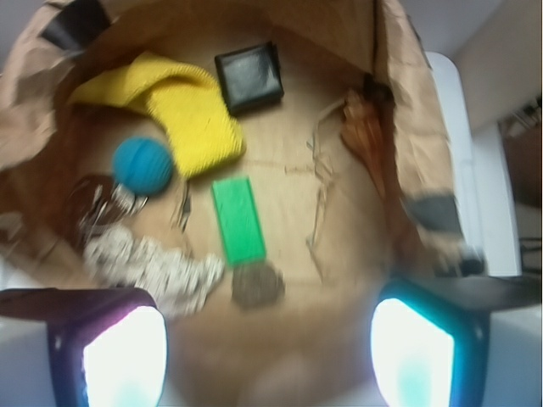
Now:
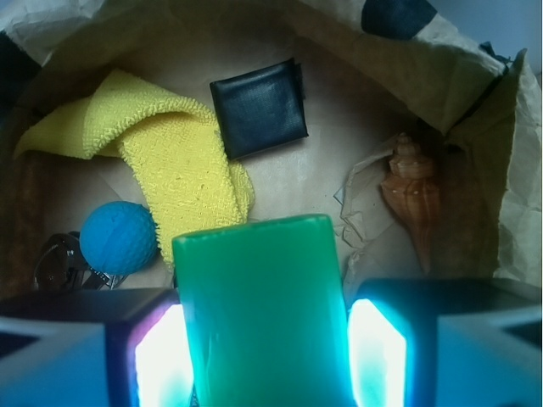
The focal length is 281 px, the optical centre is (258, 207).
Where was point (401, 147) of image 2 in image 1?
[350, 97]
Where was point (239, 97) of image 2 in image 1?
[235, 65]
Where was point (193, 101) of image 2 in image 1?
[202, 69]
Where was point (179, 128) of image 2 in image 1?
[190, 90]
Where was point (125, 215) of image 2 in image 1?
[152, 141]
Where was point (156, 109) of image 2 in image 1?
[177, 70]
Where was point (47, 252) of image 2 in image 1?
[79, 188]
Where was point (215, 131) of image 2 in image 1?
[218, 92]
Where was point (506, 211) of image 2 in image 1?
[393, 69]
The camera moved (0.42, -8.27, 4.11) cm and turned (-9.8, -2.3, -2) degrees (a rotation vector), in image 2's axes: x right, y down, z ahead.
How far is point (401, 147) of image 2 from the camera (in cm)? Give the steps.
In image 1: (350, 97)
Lens distortion: small
With the camera's turn undone = (350, 97) rotated by (9.8, 2.3, 2) degrees = (377, 39)
Disparity in y = 39 - 147 = -108 px
Pixels from centre = 39 - 207 = -168 px
Depth = (focal length · move down - pixels from centre · move ahead) / disparity = (281 · (-8.27) - (-168) · 4.11) / (-108) = (-2323.87 - (-690.48)) / (-108) = -1633.39 / (-108) = 15.1 cm
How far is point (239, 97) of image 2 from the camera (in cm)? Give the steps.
In image 1: (235, 65)
Lens distortion: small
With the camera's turn undone = (235, 65) rotated by (9.8, 2.3, 2) degrees = (251, -2)
Disparity in y = -2 - 97 = -99 px
Pixels from centre = -2 - 207 = -209 px
Depth = (focal length · move down - pixels from centre · move ahead) / disparity = (281 · (-8.27) - (-209) · 4.11) / (-99) = (-2323.87 - (-858.99)) / (-99) = -1464.88 / (-99) = 14.8 cm
